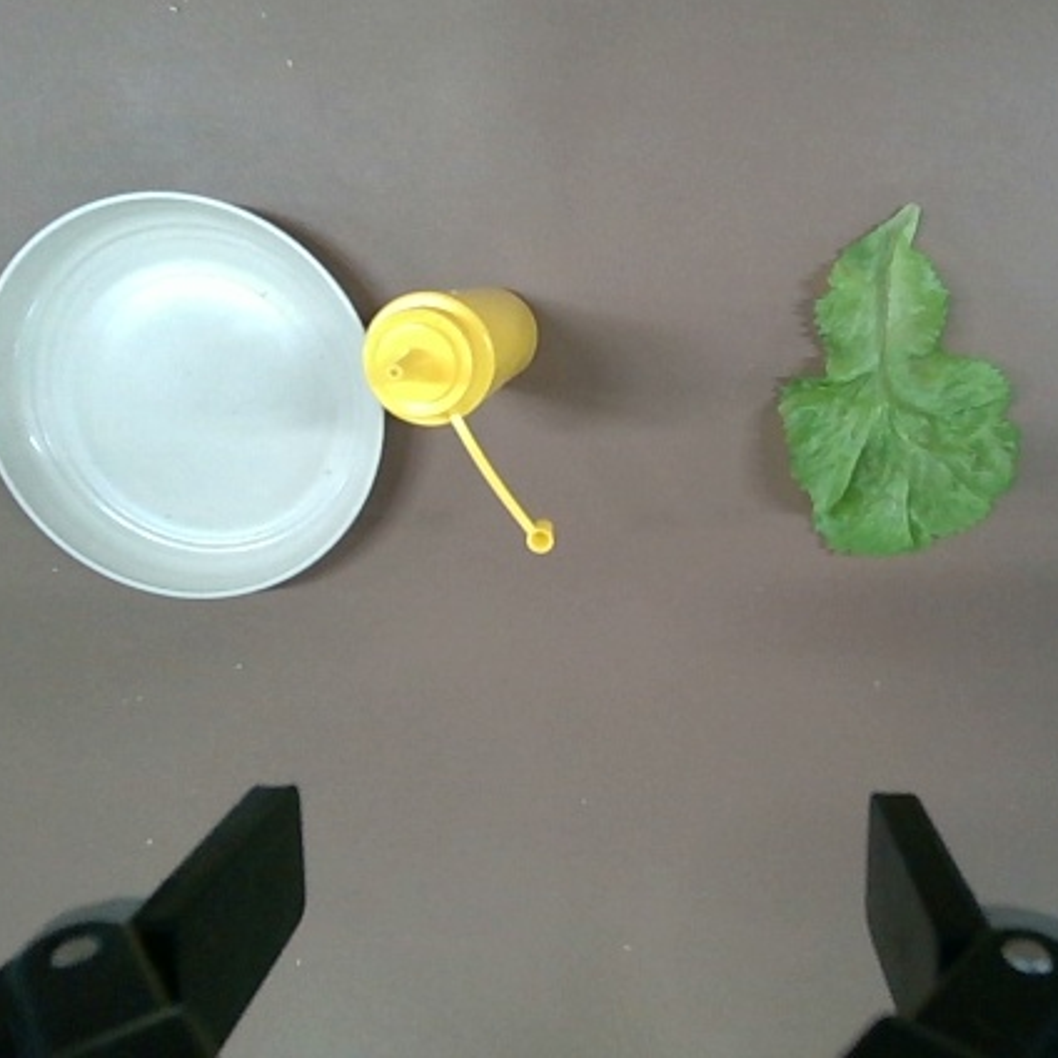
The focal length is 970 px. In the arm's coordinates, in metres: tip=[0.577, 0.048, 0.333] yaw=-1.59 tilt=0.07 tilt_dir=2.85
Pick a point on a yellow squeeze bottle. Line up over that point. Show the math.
Yellow squeeze bottle: pixel (437, 348)
Going straight down, the gripper lands at: (641, 462)
Offset right in the picture: about -0.066 m
Offset up in the picture: about 0.068 m
Picture right, in the arm's axes = (cos(yaw), sin(yaw)) = (cos(-1.59), sin(-1.59)) = (-0.019, -1.000)
Picture up, in the arm's axes = (-sin(yaw), cos(yaw)) = (1.000, -0.019)
Move = offset right * picture right + offset up * picture up = -0.066 * (-0.019, -1.000) + 0.068 * (1.000, -0.019) = (0.069, 0.065) m
Goal = tip + move = (0.577, 0.048) + (0.069, 0.065) = (0.646, 0.113) m
Distance to move = sqrt(0.069^2 + 0.065^2) = 0.095 m
Lined up before moving (within 0.02 m)? 0.095 >= 0.02, so no
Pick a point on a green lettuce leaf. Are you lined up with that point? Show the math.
Green lettuce leaf: pixel (904, 440)
Going straight down, the gripper lands at: (641, 462)
Offset right in the picture: about 0.129 m
Offset up in the picture: about 0.012 m
Picture right, in the arm's axes = (cos(yaw), sin(yaw)) = (cos(-1.59), sin(-1.59)) = (-0.019, -1.000)
Picture up, in the arm's axes = (-sin(yaw), cos(yaw)) = (1.000, -0.019)
Move = offset right * picture right + offset up * picture up = 0.129 * (-0.019, -1.000) + 0.012 * (1.000, -0.019) = (0.010, -0.129) m
Goal = tip + move = (0.577, 0.048) + (0.010, -0.129) = (0.587, -0.081) m
Distance to move = sqrt(0.010^2 + (-0.129)^2) = 0.129 m
Lined up (within 0.02 m)? 0.129 >= 0.02, so no
